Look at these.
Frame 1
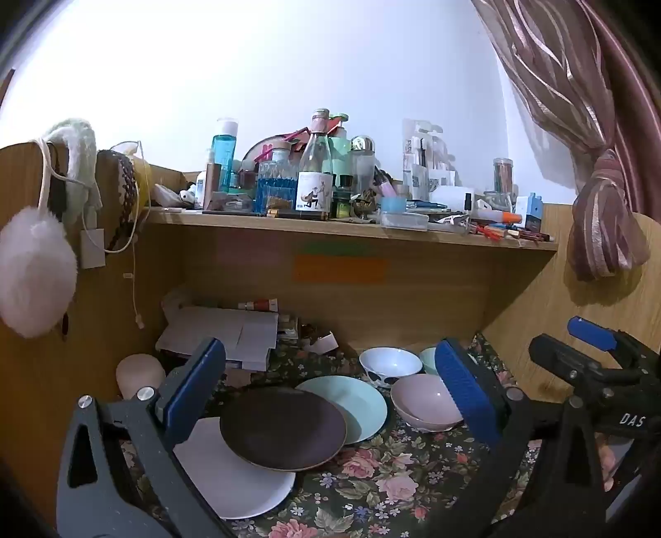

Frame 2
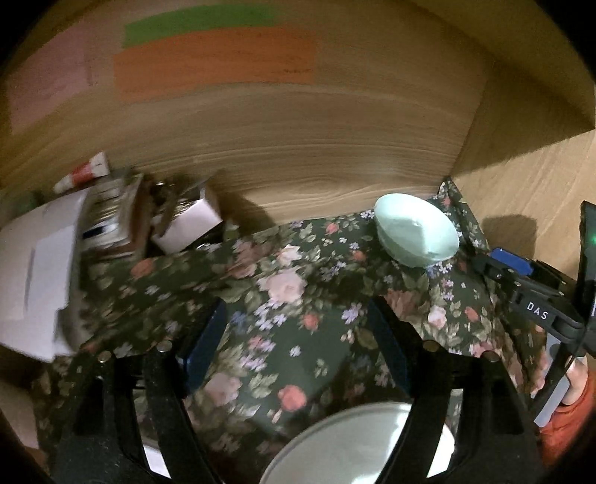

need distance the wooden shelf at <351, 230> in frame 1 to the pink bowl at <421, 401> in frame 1 Approximately 36.3 cm.
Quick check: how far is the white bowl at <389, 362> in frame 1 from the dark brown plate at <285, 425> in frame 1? Approximately 30.7 cm.
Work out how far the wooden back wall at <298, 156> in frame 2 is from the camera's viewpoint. Approximately 27.3 cm.
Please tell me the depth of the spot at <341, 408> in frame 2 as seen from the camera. Approximately 17.5 cm.
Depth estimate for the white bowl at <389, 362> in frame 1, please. Approximately 56.7 cm.
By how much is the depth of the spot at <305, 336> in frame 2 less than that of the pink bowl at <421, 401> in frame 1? 19.6 cm.
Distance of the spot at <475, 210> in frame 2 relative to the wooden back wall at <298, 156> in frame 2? Approximately 33.5 cm.
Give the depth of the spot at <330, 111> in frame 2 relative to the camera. Approximately 23.5 cm.
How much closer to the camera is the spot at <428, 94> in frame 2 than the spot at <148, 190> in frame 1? 4.8 cm.
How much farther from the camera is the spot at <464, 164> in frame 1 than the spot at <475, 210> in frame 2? 21.3 cm.
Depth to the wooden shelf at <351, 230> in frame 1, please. Approximately 32.0 cm.
